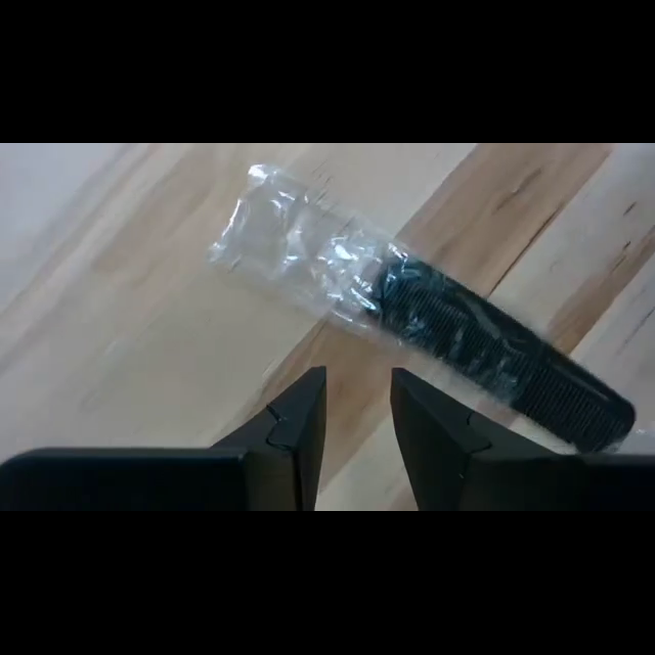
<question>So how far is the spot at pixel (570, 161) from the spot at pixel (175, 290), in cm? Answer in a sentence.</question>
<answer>The direct distance between the spot at pixel (570, 161) and the spot at pixel (175, 290) works out to 16.2 cm.</answer>
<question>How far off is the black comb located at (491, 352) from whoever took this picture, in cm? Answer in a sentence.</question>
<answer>The black comb located at (491, 352) sits 13.1 cm from the camera.</answer>
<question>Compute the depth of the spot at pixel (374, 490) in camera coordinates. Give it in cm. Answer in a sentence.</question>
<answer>Looking through the camera, the spot at pixel (374, 490) is about 12.7 cm away.</answer>
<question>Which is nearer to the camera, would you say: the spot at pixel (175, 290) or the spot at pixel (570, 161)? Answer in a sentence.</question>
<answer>Of the spot at pixel (175, 290) and the spot at pixel (570, 161), the lower depth value goes to the spot at pixel (175, 290).</answer>
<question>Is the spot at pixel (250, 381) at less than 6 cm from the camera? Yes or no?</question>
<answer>No.</answer>
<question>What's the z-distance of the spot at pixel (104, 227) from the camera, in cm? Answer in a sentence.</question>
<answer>In this image, the depth of the spot at pixel (104, 227) is roughly 10.8 cm.</answer>
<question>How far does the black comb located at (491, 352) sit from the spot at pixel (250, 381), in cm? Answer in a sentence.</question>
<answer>The segment joining the spot at pixel (250, 381) and the black comb located at (491, 352) has a length of 9.4 cm.</answer>
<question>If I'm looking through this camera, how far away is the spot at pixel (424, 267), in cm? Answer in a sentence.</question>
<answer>Along the camera's viewing axis, the spot at pixel (424, 267) is 12.6 cm out.</answer>
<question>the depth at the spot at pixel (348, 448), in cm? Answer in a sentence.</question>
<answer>The range from the camera to the spot at pixel (348, 448) is 12.5 cm.</answer>
